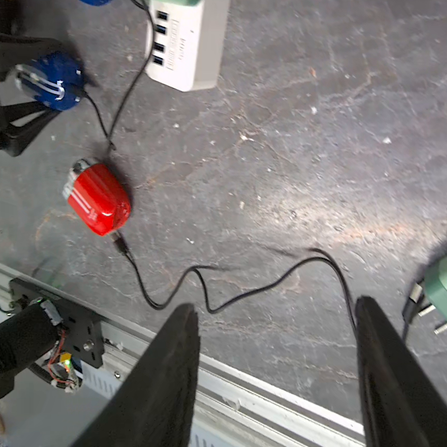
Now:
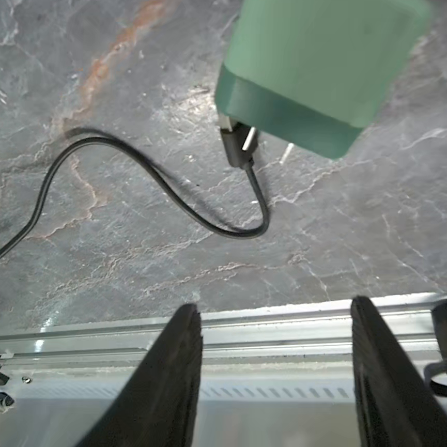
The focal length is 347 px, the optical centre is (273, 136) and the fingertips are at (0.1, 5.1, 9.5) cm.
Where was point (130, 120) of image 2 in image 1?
[352, 262]
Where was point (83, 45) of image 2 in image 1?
[356, 222]
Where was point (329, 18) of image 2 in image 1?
out of view
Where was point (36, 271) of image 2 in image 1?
[213, 303]
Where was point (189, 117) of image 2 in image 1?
[385, 278]
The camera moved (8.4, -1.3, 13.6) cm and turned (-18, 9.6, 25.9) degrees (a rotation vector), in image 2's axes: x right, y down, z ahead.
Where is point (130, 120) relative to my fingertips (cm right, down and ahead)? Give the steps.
In image 1: (352, 262)
Lens distortion: small
Without the rotation = (352, 262) rotated by (18, -9.6, -25.9) degrees = (312, 119)
Parallax in x = 312 - 130 = 182 px
Pixels from centre = 312 - 273 = 39 px
Depth = (focal length · move right - pixels from centre · move ahead) / parallax = (347 · 8.4 - 39 · 13.6) / 182 = (2914.8 - 530.4) / 182 = 2384.4 / 182 = 13.1 cm
Right of the camera = (x - centre x) · depth / focal length = (130 - 273) · 13.1 / 347 = -5.4 cm
Down from the camera = (y - centre y) · depth / focal length = (120 - 136) · 13.1 / 347 = -0.6 cm
Offset = (right, down, depth) - fingertips = (-5.4, -0.6, 13.1) - (0.1, 5.1, 9.5) = (-5.5, -5.7, 3.6) cm
Would closing now pinch that exact spot? no
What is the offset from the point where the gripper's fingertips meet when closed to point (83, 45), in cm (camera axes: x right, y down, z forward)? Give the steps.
In image 1: (356, 222)
Lens distortion: small
Without the rotation = (356, 222) rotated by (18, -9.6, -25.9) degrees = (301, 84)
Parallax in x = 301 - 83 = 218 px
Pixels from centre = 301 - 273 = 28 px
Depth = (focal length · move right - pixels from centre · move ahead) / parallax = (347 · 8.4 - 28 · 13.6) / 218 = (2914.8 - 380.8) / 218 = 2534 / 218 = 11.6 cm
Right of the camera ≈ -6.3 cm
Down from the camera ≈ -2.8 cm
Offset = (right, down, depth) - fingertips = (-6.3, -2.8, 11.6) - (0.1, 5.1, 9.5) = (-6.4, -7.9, 2.1) cm
Would closing now pinch that exact spot? no
